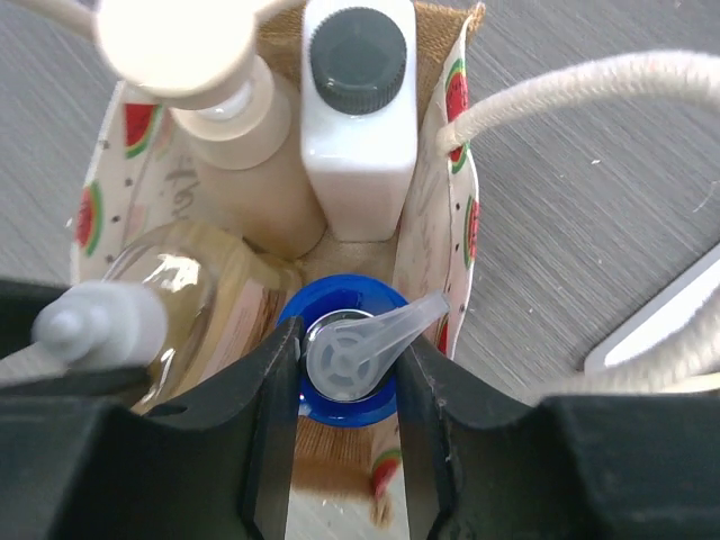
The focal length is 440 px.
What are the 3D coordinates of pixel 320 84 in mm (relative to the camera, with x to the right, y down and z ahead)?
(-12, -70, 161)

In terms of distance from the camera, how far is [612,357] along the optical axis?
0.29 metres

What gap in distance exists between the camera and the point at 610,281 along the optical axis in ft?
1.05

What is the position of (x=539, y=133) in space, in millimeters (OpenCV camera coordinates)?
(141, -108, 334)

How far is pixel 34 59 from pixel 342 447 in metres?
0.39

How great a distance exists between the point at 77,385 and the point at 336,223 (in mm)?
175

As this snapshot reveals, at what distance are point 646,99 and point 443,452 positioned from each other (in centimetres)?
37.8

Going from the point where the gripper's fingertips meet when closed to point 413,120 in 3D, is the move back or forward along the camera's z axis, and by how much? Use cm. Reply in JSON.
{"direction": "forward", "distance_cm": 2.3}

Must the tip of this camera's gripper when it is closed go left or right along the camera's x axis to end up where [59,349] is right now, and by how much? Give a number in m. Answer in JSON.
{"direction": "left", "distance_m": 0.082}

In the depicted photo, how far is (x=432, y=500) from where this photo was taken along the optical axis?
75 millimetres

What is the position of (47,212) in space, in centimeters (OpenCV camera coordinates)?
(-23.8, -4.9, 34.0)

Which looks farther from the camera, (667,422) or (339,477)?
(339,477)

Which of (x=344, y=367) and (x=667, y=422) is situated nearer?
(x=667, y=422)

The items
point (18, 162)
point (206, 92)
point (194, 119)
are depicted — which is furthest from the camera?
point (18, 162)

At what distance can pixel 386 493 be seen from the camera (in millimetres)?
167

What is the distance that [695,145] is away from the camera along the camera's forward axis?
329 mm

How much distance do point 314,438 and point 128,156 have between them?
6.32 inches

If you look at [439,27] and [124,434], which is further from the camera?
[439,27]

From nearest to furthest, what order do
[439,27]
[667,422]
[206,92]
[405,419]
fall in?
[667,422]
[405,419]
[206,92]
[439,27]

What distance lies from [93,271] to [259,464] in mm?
150

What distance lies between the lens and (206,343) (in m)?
0.17

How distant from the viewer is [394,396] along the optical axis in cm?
13.4

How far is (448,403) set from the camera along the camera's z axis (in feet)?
0.25

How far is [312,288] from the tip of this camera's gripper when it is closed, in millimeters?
20

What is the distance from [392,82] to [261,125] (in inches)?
2.11

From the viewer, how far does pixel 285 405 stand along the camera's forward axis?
4.34 inches

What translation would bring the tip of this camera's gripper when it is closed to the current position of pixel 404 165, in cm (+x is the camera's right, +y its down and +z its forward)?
(2.2, -6.1, 2.4)
